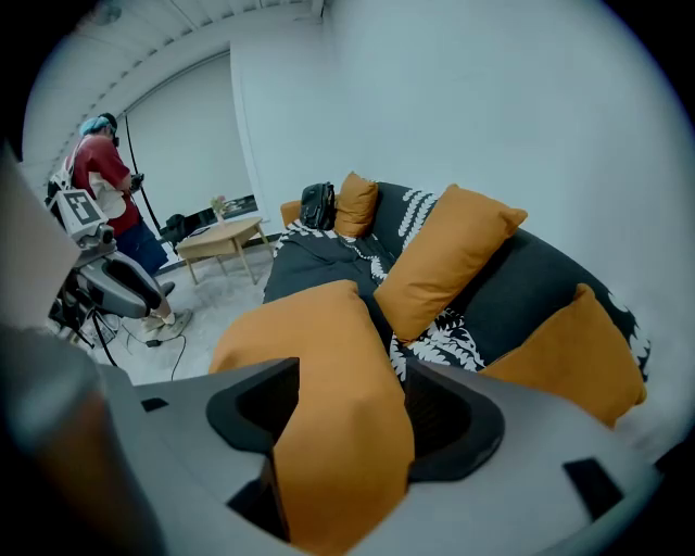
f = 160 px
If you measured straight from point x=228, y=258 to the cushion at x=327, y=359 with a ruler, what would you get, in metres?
~2.100 metres.
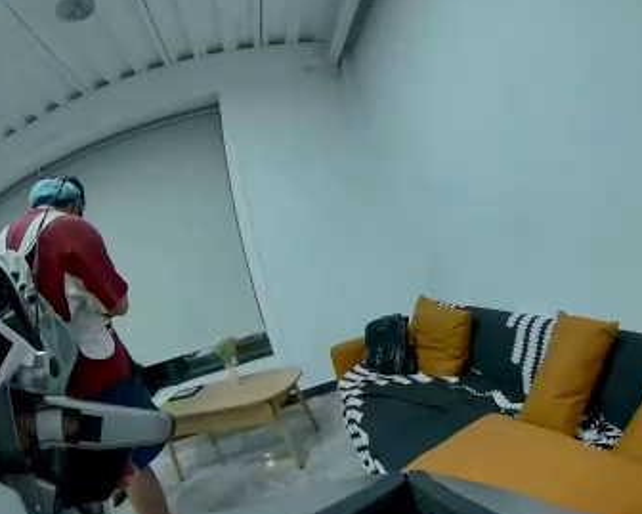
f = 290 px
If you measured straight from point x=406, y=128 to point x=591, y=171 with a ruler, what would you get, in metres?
~1.163 metres.
